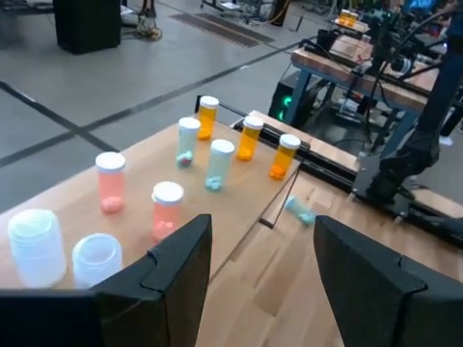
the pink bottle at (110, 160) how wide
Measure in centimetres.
about 2 centimetres
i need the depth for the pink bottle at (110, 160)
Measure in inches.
about 11 inches
